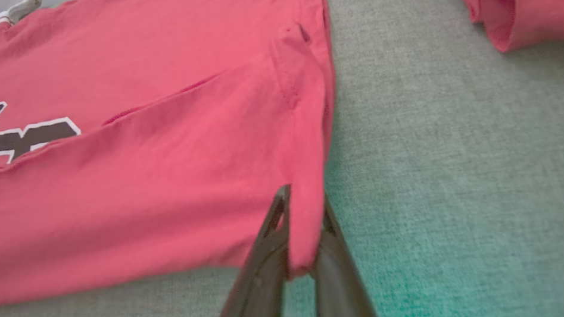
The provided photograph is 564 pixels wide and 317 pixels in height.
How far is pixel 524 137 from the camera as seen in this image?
11.1 cm

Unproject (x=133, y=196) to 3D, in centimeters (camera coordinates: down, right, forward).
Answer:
(1.7, -6.4, 12.9)

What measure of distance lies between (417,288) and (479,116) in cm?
7.5

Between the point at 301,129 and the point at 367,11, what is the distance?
3.70 inches

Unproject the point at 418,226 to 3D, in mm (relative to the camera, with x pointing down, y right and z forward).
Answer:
(25, 51, 106)

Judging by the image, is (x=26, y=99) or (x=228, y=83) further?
(x=26, y=99)

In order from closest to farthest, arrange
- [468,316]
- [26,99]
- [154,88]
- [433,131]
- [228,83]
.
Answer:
[468,316] < [433,131] < [228,83] < [154,88] < [26,99]

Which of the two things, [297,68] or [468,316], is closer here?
[468,316]

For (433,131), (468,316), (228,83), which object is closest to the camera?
(468,316)

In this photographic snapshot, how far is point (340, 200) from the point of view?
0.384 feet

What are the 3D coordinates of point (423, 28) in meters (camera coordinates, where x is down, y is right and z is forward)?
(-0.067, 0.072, 0.148)

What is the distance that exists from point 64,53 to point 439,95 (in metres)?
0.241

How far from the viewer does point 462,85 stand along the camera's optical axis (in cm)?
12.7

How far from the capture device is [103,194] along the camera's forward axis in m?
0.136

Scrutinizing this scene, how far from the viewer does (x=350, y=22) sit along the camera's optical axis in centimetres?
16.1

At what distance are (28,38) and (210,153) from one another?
21.3cm

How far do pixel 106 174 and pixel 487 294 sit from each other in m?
0.165

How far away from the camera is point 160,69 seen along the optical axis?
6.81 inches

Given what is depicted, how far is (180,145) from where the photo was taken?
0.137 meters

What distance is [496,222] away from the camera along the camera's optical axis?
10.0 cm

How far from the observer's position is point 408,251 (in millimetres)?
103

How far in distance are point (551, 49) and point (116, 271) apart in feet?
0.703

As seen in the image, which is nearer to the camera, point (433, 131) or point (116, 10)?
point (433, 131)
